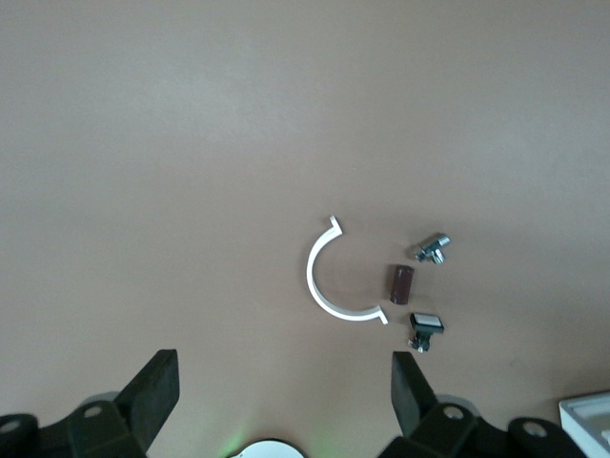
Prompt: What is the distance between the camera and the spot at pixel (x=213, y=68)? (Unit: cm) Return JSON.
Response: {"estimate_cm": 56.6}

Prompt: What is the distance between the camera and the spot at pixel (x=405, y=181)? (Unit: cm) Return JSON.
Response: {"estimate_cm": 59.0}

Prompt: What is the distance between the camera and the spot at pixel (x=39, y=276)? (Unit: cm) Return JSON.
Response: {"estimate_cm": 65.0}

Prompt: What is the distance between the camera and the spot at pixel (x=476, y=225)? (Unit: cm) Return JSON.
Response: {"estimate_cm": 60.0}

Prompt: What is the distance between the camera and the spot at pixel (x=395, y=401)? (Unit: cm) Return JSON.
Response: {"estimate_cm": 14.8}

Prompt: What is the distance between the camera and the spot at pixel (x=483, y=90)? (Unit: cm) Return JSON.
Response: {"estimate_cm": 55.6}

